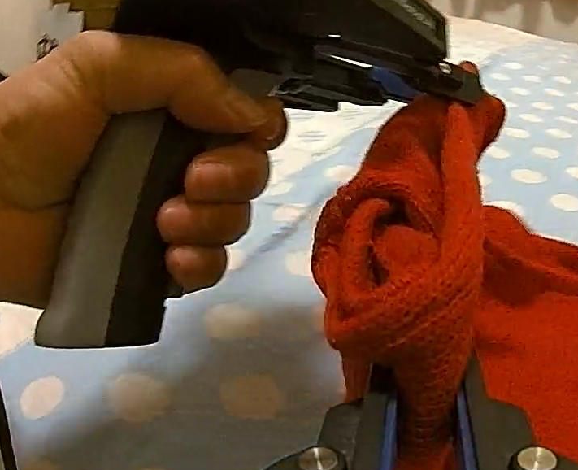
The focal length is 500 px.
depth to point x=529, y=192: 37.4cm.
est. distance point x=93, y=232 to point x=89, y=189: 1.3cm.
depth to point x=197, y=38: 15.1cm.
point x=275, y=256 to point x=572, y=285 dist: 17.4cm.
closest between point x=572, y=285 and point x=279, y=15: Point x=279, y=15.
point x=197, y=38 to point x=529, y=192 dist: 32.0cm.
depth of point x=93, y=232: 14.2cm.
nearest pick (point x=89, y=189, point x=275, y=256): Point x=89, y=189.
